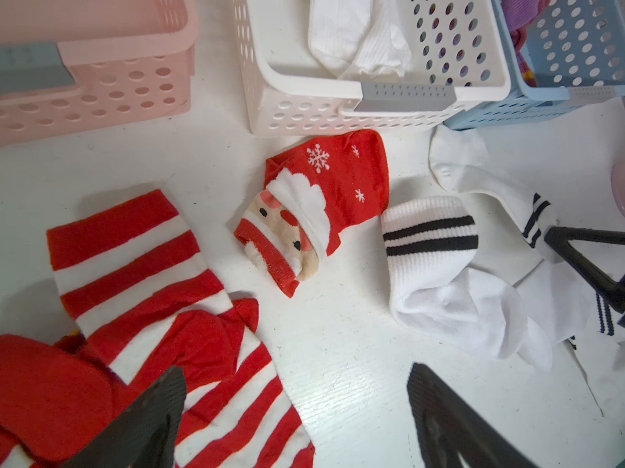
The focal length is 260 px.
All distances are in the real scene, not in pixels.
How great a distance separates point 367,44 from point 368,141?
78 mm

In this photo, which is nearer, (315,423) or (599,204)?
(315,423)

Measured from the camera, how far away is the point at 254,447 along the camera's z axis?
0.579ft

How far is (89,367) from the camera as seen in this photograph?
135mm

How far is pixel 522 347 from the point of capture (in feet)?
0.95

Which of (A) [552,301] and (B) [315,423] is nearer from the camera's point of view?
(B) [315,423]

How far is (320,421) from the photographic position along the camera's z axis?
0.21 m

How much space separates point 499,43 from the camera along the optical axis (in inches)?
8.74

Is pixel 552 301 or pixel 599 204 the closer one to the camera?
pixel 552 301

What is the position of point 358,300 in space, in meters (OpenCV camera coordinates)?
(0.040, 0.056, 0.241)

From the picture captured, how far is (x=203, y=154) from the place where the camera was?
20.7 cm

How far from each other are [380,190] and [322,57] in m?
0.13

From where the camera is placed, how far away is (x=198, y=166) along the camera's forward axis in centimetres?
20.4

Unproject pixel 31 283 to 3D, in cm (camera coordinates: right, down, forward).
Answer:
(-18.0, 2.9, 15.8)

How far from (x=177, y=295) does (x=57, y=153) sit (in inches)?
4.92

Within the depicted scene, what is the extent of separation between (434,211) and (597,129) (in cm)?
40.4

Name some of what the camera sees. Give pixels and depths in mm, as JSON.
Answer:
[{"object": "pink basket", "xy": [110, 100], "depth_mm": 156}]

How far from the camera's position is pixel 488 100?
0.21 metres
